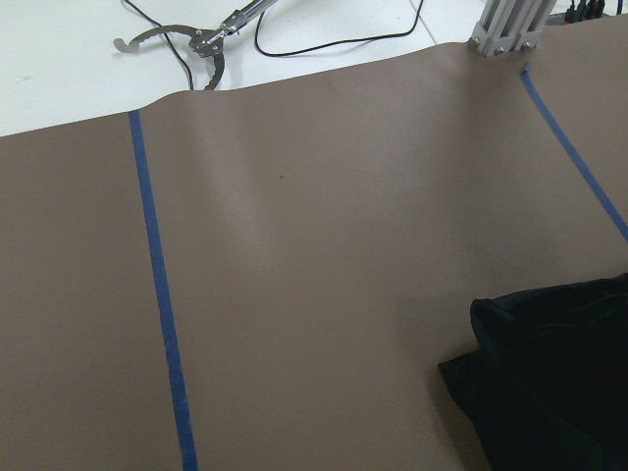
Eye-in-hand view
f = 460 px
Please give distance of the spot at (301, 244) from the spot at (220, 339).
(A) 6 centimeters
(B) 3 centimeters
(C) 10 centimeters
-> (C) 10 centimeters
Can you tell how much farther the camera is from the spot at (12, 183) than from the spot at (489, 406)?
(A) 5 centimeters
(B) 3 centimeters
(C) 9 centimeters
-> (C) 9 centimeters
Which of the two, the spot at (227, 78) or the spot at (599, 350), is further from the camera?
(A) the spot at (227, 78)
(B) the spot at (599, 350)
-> (A) the spot at (227, 78)
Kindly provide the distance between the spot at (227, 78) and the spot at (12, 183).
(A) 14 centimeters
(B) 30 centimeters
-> (B) 30 centimeters
